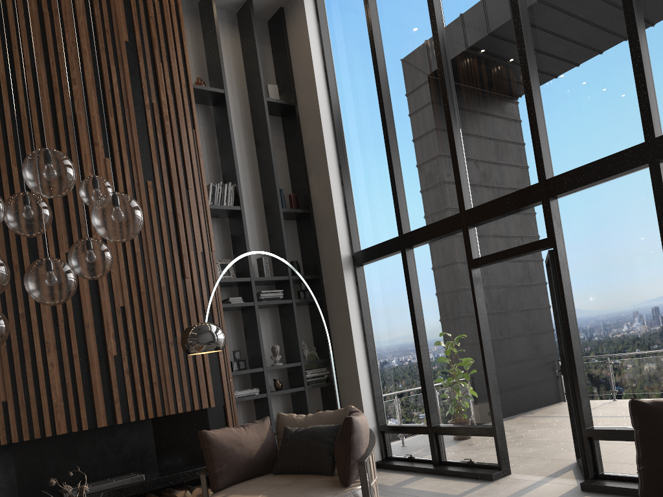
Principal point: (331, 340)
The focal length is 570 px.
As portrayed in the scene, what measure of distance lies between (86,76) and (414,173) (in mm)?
3335

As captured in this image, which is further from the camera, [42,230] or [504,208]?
[504,208]

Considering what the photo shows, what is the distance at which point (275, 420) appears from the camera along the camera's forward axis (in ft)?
22.1

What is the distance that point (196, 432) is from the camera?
5.78 metres

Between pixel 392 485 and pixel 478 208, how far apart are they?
9.09 feet

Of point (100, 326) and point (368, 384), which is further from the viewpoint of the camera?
point (368, 384)

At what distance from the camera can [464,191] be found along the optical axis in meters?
5.34

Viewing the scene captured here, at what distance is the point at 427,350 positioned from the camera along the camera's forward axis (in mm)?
6023

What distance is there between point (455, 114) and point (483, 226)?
1.12 meters

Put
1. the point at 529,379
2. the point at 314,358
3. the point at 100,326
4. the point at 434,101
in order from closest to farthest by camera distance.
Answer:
1. the point at 100,326
2. the point at 434,101
3. the point at 314,358
4. the point at 529,379

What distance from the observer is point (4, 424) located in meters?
4.68

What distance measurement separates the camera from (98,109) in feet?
17.8

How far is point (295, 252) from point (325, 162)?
1.17 m

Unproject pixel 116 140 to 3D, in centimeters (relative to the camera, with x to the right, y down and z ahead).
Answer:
(-208, -193, 547)

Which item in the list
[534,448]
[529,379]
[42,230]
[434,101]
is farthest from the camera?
[529,379]

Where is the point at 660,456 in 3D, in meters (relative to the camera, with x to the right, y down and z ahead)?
(1.61, 0.57, 2.78)

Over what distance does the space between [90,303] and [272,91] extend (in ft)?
11.8

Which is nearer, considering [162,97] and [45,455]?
[45,455]

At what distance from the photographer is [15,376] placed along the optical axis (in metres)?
4.79

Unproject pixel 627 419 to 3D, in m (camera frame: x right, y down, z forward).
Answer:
(2.29, 0.61, 4.39)

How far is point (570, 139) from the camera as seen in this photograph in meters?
4.54

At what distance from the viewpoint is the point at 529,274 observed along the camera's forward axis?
9751 mm

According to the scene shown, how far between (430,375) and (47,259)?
4.14 m
